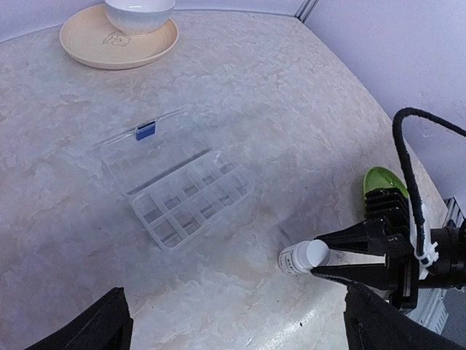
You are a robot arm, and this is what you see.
<question>If you faced the camera, which of your ears, left or right, would be farther from the white bowl seen at (136, 17)?</question>
<answer>left</answer>
<question>If a tool sits on the right side of the small white bottle seen at (300, 258) in the camera's view and pushes it sideways, will the small white bottle seen at (300, 258) move away from the gripper?</question>
<answer>no</answer>
<question>Suppose a fan blew on the white bowl seen at (136, 17) from the side that faces the centre of the picture. Which way would it get pushed, left or right?</question>
<answer>left</answer>
